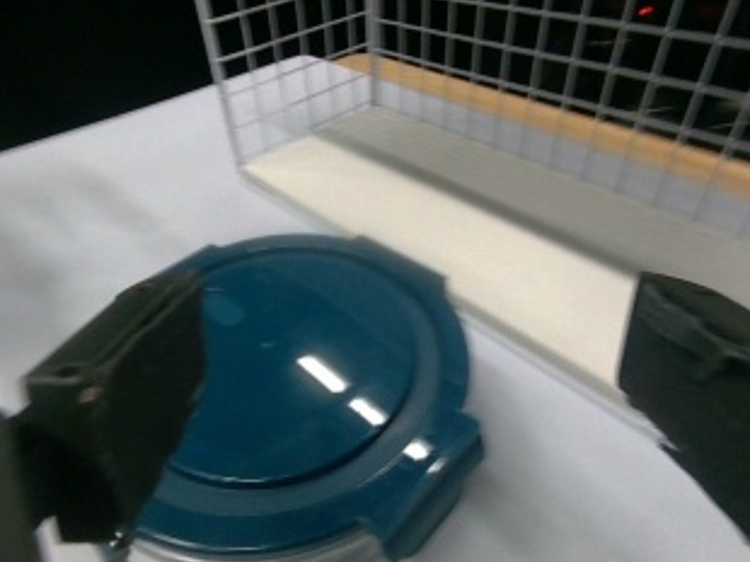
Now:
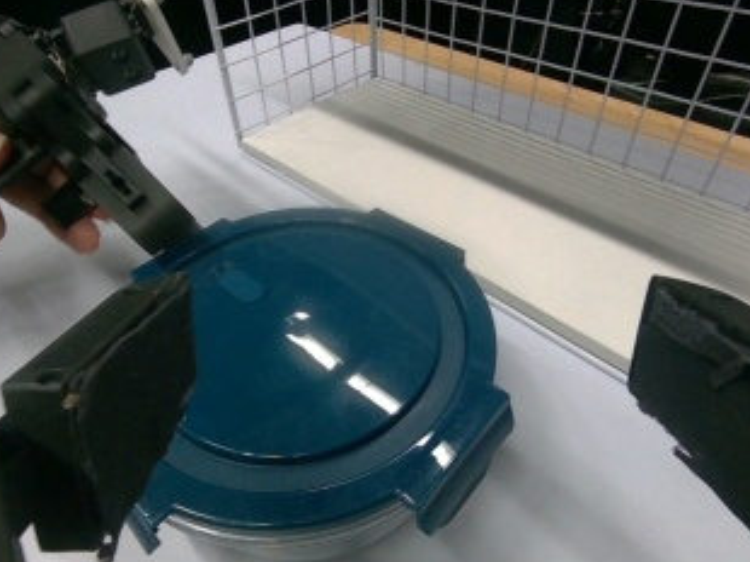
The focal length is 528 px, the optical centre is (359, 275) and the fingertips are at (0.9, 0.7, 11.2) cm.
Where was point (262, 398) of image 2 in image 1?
[237, 422]
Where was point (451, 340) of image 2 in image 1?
[425, 364]
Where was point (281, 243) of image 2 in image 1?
[265, 269]
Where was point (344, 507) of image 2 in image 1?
[312, 532]
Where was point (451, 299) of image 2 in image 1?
[427, 322]
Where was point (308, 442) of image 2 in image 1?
[281, 466]
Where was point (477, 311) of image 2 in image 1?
[452, 334]
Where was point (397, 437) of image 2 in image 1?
[366, 462]
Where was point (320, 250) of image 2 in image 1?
[301, 276]
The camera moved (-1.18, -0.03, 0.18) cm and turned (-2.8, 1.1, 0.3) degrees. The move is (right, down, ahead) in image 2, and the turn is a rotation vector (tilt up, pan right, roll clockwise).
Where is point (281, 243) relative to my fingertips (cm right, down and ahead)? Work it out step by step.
Match in image 1: (265, 269)
Lens distortion: small
With the camera's turn undone = (265, 269) rotated by (2.8, -1.1, -0.3) degrees = (254, 244)
Disparity in x = 254 - 281 = -27 px
Pixels from centre = 254 - 359 = -105 px
Depth = (focal length * move right - pixels from centre * move ahead) / disparity = (528 * (-1.18) - (-105) * 0.18) / (-27) = (-623.04 - (-18.9)) / (-27) = -604.14 / (-27) = 22.4 cm
Right of the camera = (x - centre x) * depth / focal length = (281 - 359) * 22.4 / 528 = -3.3 cm
Down from the camera = (y - centre y) * depth / focal length = (243 - 275) * 22.4 / 528 = -1.4 cm
Offset = (right, down, depth) - fingertips = (-3.3, -1.4, 22.4) - (0.9, 0.7, 11.2) = (-4.2, -2.1, 11.2) cm
Between the fingers? no
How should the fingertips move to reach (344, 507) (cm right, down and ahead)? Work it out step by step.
Match in image 1: (312, 532)
Lens distortion: small
With the camera's turn undone = (312, 532) rotated by (2.8, -1.1, -0.3) degrees = (304, 501)
Disparity in x = 304 - 344 = -40 px
Pixels from centre = 304 - 359 = -55 px
Depth = (focal length * move right - pixels from centre * move ahead) / disparity = (528 * (-1.18) - (-55) * 0.18) / (-40) = (-623.04 - (-9.9)) / (-40) = -613.14 / (-40) = 15.3 cm
Right of the camera = (x - centre x) * depth / focal length = (344 - 359) * 15.3 / 528 = -0.4 cm
Down from the camera = (y - centre y) * depth / focal length = (507 - 275) * 15.3 / 528 = 6.7 cm
Offset = (right, down, depth) - fingertips = (-0.4, 6.7, 15.3) - (0.9, 0.7, 11.2) = (-1.3, 6.0, 4.1) cm
Between the fingers? no
